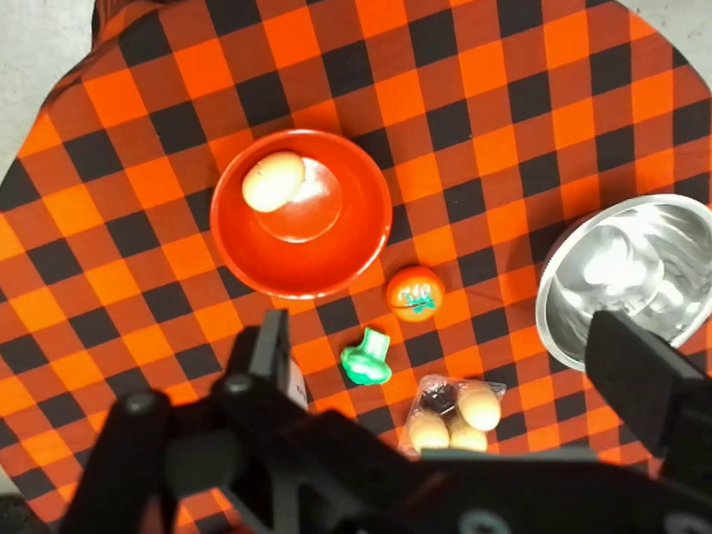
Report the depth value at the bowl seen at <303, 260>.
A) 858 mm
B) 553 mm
B)
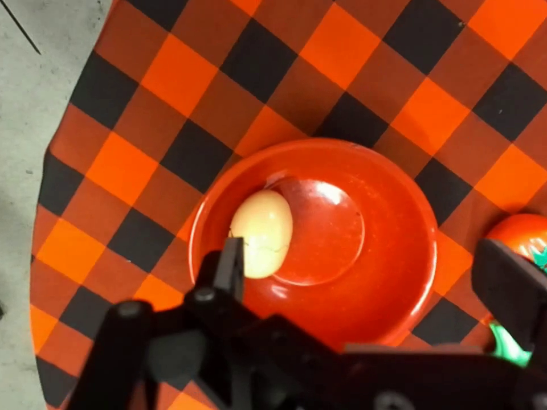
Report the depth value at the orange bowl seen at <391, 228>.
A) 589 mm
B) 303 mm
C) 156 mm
B)
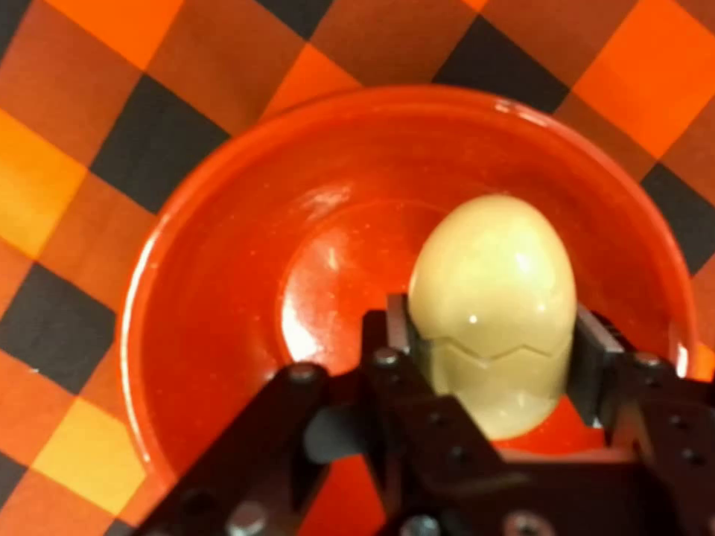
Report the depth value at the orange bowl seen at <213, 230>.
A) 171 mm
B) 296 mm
A)
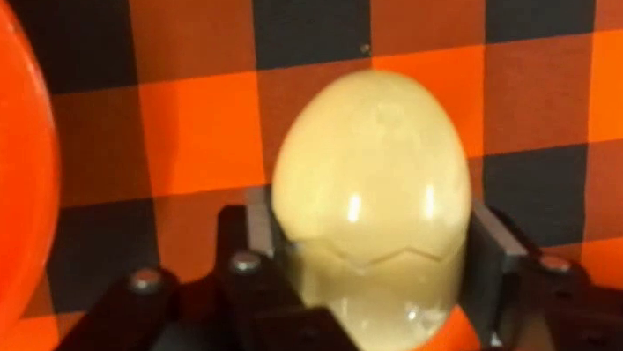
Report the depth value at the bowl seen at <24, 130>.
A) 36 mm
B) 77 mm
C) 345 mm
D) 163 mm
D)
